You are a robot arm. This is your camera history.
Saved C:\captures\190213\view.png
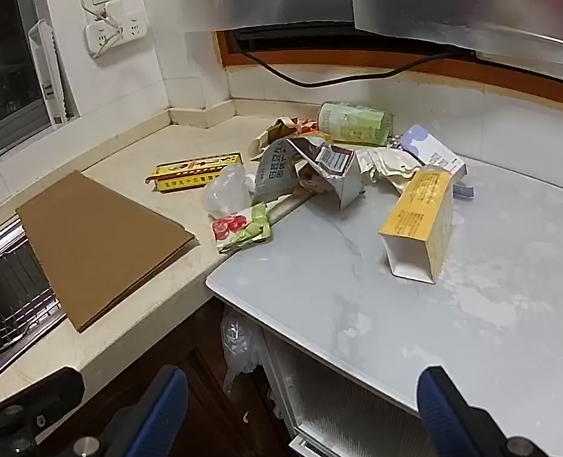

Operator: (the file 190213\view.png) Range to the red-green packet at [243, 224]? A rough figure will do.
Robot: It's roughly 0.38 meters from the lens.
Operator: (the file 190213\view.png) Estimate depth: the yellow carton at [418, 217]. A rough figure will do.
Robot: Approximately 0.30 meters.
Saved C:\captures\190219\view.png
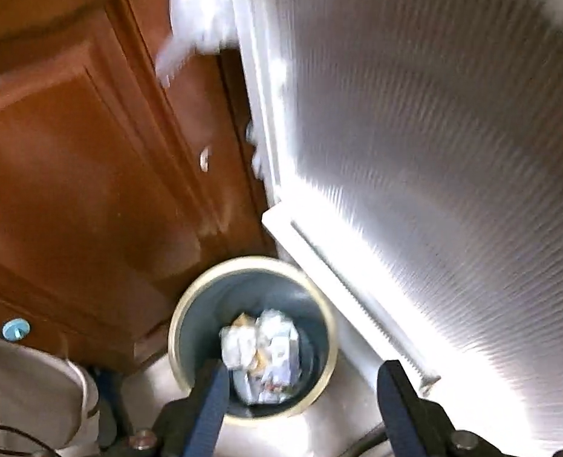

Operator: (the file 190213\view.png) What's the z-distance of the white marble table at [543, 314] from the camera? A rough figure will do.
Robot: It's roughly 0.25 meters from the lens.
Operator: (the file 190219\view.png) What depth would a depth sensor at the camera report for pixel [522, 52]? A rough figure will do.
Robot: Pixel [522, 52] sits about 0.08 meters away.
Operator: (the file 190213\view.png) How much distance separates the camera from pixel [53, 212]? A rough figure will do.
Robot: 0.56 meters, roughly.
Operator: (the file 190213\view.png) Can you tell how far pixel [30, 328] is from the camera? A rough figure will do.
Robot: Roughly 0.33 meters from the viewpoint.
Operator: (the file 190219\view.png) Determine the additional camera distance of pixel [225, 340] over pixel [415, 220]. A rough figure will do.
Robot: 0.42 meters.
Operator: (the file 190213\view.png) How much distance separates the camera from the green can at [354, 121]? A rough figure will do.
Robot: Looks like 0.53 meters.
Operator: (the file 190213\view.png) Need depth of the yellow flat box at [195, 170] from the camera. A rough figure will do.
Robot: It's about 0.51 meters away.
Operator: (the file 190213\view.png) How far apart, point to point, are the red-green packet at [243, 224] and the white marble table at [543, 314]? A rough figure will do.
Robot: About 0.30 meters apart.
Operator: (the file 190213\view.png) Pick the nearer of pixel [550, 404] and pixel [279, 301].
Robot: pixel [550, 404]
